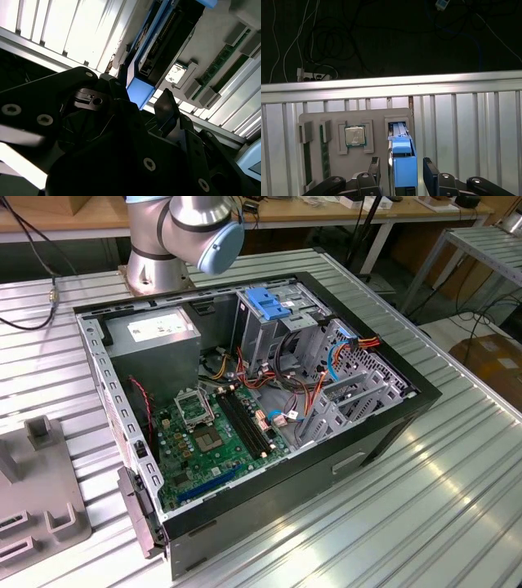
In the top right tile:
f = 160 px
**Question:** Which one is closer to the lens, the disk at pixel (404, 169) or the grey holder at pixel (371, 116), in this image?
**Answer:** Should be the disk.

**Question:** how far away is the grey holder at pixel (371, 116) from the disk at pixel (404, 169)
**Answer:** Looks like 6.3 inches.

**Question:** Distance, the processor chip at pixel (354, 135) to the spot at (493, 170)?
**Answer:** Best guess: 10.4 inches.

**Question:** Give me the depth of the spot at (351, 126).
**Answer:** It's 11.1 inches away.

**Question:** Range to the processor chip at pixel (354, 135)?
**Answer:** It's about 11.1 inches away.

